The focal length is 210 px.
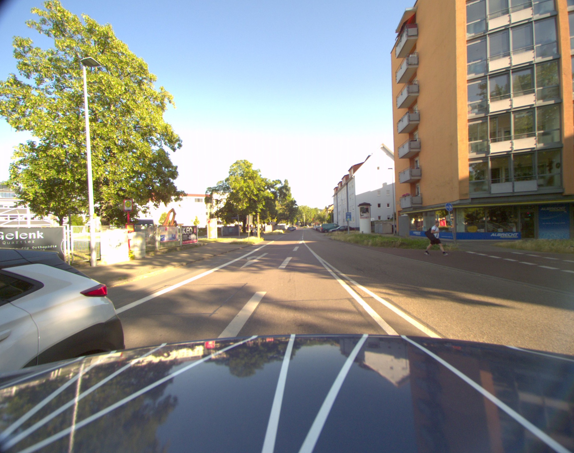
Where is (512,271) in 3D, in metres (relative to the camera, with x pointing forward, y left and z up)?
(7.34, -7.97, -1.59)

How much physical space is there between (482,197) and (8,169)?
27.5 m

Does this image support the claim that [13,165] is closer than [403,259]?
No

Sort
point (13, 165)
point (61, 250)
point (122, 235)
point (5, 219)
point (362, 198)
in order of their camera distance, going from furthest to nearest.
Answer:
point (5, 219), point (362, 198), point (13, 165), point (122, 235), point (61, 250)

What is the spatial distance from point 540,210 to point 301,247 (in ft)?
54.4

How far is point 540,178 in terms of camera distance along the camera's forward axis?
46.8 feet

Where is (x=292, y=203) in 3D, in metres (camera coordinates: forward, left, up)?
(65.89, -1.69, 6.90)

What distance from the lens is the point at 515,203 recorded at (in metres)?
13.5

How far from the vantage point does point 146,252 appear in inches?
509

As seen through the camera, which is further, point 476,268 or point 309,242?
point 309,242

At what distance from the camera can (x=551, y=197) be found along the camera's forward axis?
13116 millimetres

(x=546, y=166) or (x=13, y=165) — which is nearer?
(x=13, y=165)

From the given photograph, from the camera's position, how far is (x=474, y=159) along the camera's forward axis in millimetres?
14571

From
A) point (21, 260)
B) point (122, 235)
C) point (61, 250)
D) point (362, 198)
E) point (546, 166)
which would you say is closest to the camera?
point (21, 260)

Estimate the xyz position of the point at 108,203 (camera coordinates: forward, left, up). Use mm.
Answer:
(13752, 11136, 1395)

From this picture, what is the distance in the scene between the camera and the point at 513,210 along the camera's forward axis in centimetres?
1481

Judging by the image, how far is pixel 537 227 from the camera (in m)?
14.2

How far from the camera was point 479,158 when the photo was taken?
14453mm

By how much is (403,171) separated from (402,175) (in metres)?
2.35

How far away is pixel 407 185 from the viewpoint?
23.7 m

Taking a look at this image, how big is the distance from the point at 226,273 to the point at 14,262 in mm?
6748

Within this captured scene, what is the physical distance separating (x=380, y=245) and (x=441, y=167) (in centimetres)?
950

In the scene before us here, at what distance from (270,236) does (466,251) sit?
2667 cm
